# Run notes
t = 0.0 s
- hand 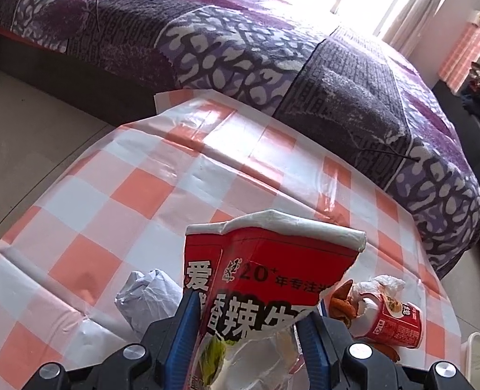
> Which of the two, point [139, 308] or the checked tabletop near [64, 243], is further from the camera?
the checked tabletop near [64, 243]
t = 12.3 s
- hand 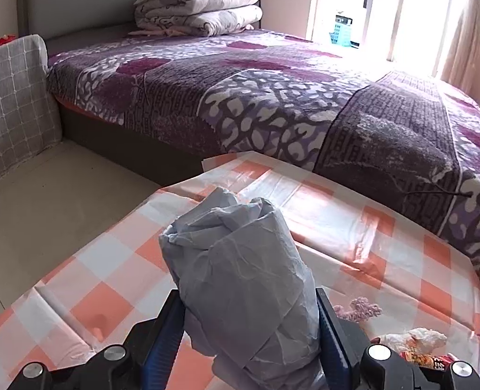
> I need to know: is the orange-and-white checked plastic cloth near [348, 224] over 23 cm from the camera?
yes
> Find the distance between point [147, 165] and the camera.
85.1 cm
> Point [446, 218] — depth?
41.5 cm
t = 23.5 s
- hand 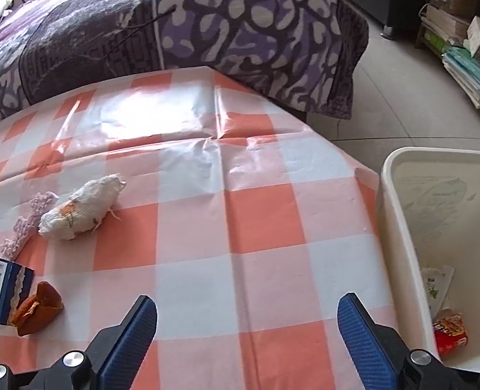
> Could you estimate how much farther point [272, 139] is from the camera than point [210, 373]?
11.7 cm
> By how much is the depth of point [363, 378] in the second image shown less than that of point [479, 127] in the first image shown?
111.0 cm
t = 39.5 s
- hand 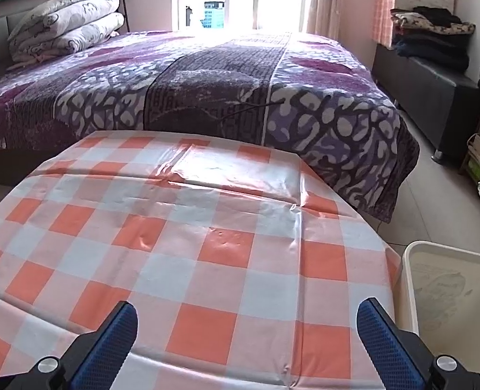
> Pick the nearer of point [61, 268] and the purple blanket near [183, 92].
point [61, 268]
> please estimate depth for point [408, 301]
26.7 cm
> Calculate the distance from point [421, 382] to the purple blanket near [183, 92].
60.2 cm
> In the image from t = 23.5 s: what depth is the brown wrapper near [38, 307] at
17.5 cm
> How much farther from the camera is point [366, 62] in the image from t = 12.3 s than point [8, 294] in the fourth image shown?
97.1 cm
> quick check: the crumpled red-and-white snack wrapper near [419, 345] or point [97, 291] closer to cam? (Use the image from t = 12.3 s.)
the crumpled red-and-white snack wrapper near [419, 345]
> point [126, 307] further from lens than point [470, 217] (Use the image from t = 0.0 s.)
no
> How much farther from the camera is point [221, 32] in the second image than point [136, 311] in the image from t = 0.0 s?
127.4 cm
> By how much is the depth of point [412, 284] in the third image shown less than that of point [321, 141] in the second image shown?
33.6 cm
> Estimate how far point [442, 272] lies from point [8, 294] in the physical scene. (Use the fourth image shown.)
59.0 cm
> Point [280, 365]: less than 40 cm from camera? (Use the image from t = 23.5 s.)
yes
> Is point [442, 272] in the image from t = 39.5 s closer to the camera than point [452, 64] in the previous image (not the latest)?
yes
